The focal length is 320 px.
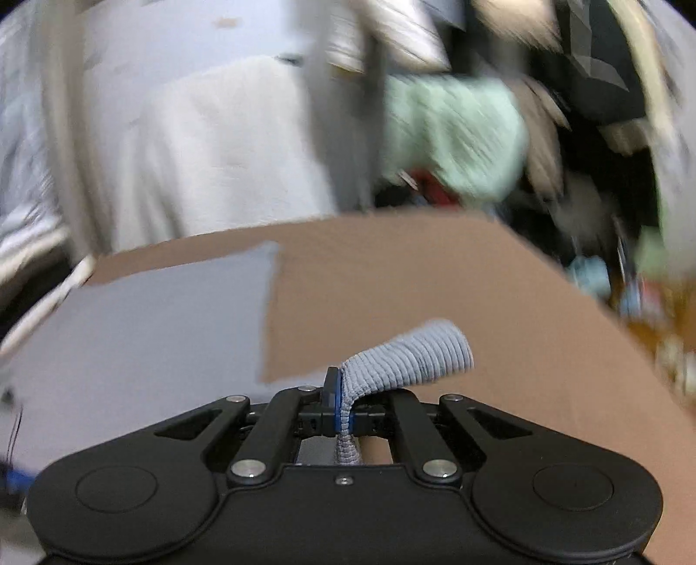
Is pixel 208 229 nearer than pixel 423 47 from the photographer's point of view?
No

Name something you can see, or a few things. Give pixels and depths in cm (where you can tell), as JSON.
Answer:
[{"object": "ribbed sleeve cuff", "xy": [408, 357]}, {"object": "pale green garment", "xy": [452, 134], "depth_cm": 95.9}, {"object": "round brown table", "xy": [435, 277], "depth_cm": 43.7}]

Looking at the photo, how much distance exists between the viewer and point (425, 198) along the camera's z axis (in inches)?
43.75

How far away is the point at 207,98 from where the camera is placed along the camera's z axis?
0.84 m

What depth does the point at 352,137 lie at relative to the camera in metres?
1.02

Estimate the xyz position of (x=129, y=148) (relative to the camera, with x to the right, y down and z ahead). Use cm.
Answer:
(-80.9, -57.3, 90.1)

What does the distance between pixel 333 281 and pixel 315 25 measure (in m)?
1.21

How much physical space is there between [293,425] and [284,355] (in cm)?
24.5

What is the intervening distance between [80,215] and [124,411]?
1.42 meters

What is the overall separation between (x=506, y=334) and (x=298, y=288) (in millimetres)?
283

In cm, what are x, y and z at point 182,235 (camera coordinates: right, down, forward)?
(-53.5, -21.6, 94.0)

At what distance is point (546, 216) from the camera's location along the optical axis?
1.07 m

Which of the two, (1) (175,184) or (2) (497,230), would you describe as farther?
(1) (175,184)

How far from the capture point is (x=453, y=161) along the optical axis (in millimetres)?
1010

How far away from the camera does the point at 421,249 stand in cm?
54.1

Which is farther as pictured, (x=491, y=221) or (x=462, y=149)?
(x=462, y=149)

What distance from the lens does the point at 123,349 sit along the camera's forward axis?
1.173ft

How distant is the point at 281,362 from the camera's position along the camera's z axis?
312 millimetres
